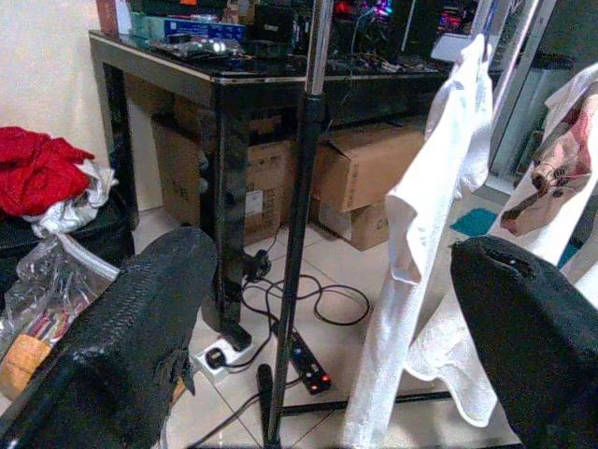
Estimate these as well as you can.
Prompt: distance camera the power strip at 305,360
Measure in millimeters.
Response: It's about 1019 mm away.

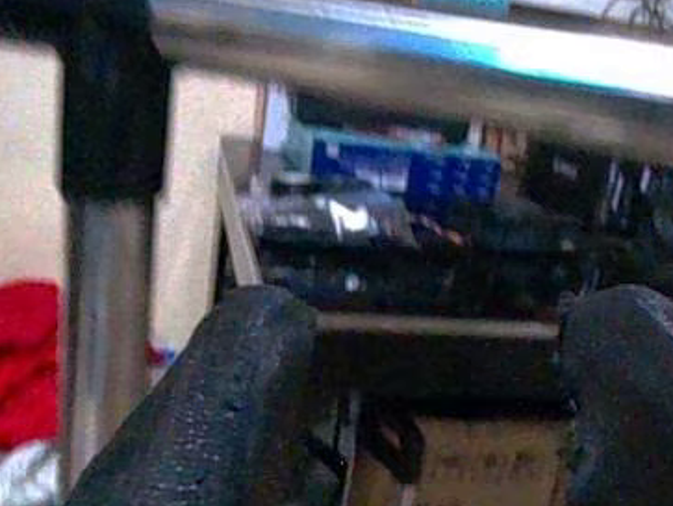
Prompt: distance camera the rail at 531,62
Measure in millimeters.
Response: It's about 145 mm away.

